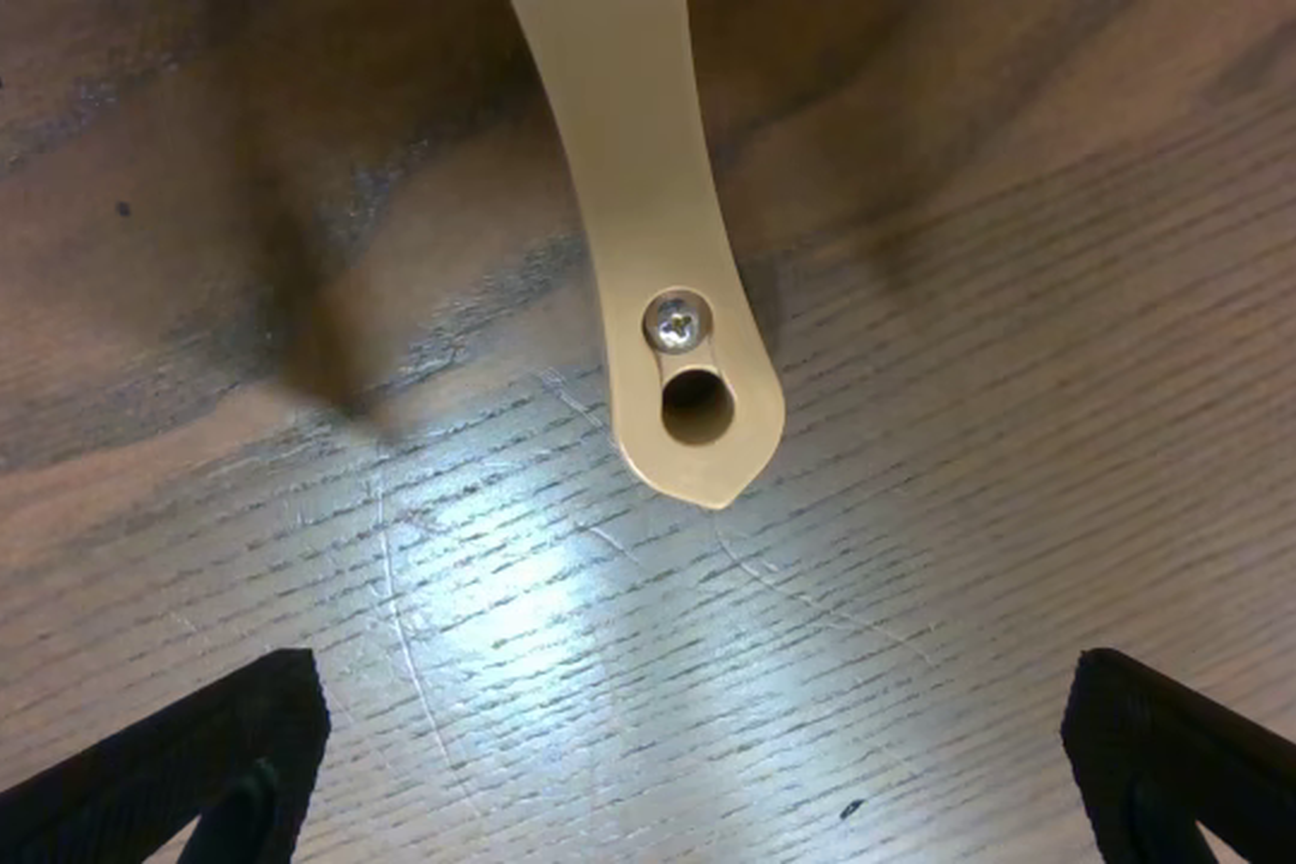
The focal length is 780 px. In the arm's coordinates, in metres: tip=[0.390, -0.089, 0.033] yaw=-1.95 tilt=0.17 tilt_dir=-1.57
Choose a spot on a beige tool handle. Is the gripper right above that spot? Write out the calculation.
Beige tool handle: at (699, 409)
Where the gripper would land: (649, 540)
Offset right in the image ≈ 0.006 m
Offset up in the image ≈ 0.028 m
Image right, in the arm's axes = (cos(yaw), sin(yaw)) = (cos(-1.95), sin(-1.95)) = (-0.370, -0.929)
Image up, in the arm's axes = (-sin(yaw), cos(yaw)) = (0.929, -0.370)
Move = offset right · image right + offset up · image up = 0.006 · (-0.370, -0.929) + 0.028 · (0.929, -0.370) = (0.024, -0.016) m
Target = tip + move = (0.390, -0.089) + (0.024, -0.016) = (0.414, -0.105) m
Distance to move = √(0.024² + (-0.016)²) = 0.029 m
Lined up (within 0.02 m)? 0.029 ≥ 0.02, so no
